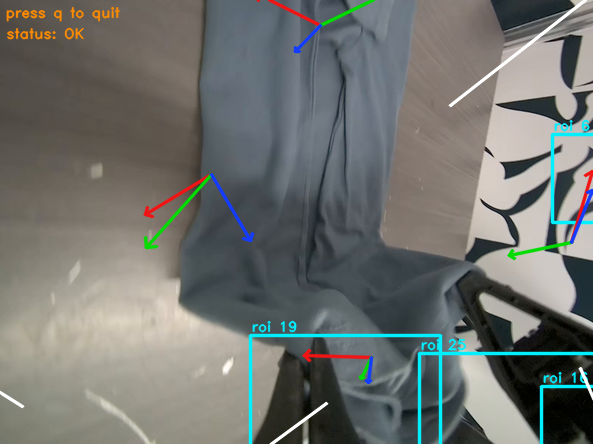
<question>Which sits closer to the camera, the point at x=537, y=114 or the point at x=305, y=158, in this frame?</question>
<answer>the point at x=305, y=158</answer>
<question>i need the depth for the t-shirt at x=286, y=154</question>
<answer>about 22.3 centimetres</answer>
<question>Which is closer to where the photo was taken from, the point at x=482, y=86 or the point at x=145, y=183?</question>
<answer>the point at x=145, y=183</answer>
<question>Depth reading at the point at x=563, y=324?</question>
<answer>about 14.9 centimetres</answer>
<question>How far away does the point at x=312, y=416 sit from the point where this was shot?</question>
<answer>about 6.2 centimetres</answer>
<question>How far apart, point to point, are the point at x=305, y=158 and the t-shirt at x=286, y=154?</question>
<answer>about 2.6 centimetres</answer>
